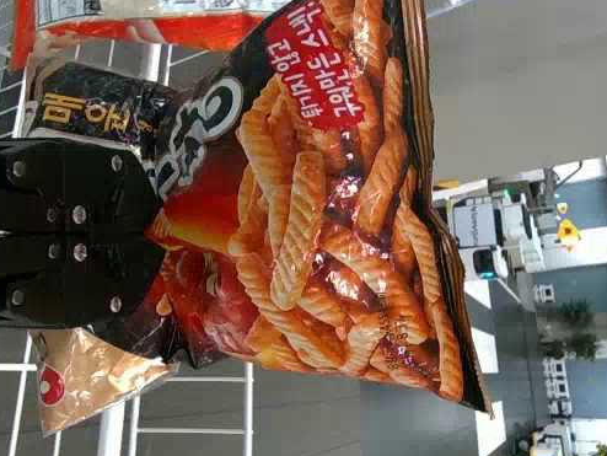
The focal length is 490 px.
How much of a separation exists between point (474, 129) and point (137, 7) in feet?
5.05

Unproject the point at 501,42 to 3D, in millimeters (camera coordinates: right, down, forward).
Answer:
(554, -520, 1322)

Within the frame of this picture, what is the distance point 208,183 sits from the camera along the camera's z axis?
0.15m

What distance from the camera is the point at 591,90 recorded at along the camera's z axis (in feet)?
4.54

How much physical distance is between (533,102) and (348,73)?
152.7cm

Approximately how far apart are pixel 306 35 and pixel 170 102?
0.258 ft

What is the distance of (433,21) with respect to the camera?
1.44 m

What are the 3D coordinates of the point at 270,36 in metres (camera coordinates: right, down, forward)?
(-0.010, -0.061, 0.154)

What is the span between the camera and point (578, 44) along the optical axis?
1.23m

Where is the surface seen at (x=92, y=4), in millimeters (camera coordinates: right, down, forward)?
(-109, -116, 254)

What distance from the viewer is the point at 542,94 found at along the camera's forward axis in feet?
4.62

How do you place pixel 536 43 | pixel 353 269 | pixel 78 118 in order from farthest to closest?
pixel 536 43 → pixel 78 118 → pixel 353 269

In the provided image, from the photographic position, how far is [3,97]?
0.47m

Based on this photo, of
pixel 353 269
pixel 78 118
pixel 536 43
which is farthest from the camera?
pixel 536 43

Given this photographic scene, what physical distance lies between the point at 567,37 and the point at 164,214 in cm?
138.8

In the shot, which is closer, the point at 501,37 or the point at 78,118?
the point at 78,118

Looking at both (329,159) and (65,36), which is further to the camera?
(65,36)

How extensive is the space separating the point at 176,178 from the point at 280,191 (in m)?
0.04

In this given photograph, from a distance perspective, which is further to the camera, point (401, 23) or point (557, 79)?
point (557, 79)

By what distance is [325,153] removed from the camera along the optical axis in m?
0.14

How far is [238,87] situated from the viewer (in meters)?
0.15

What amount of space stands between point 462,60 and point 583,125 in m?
0.54

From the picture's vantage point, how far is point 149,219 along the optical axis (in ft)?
0.57
